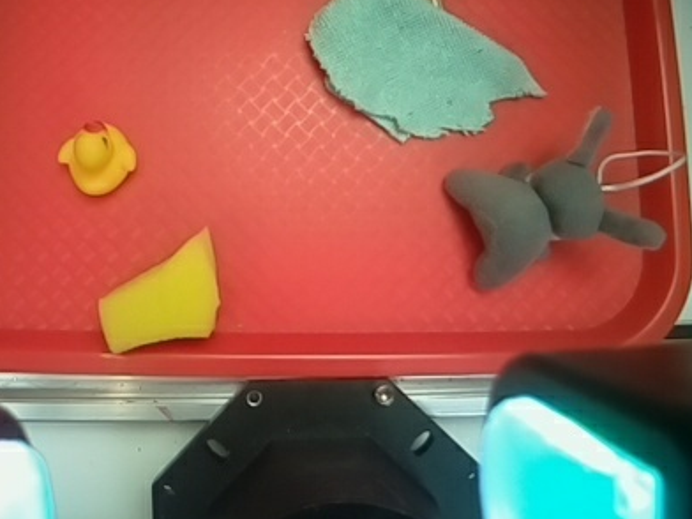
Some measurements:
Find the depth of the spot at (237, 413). 26.8 cm
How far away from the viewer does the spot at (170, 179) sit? 27.9 cm
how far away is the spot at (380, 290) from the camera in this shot 29.5 cm
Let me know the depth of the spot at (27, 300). 26.9 cm
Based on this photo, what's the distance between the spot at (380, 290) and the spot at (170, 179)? 11.8 cm
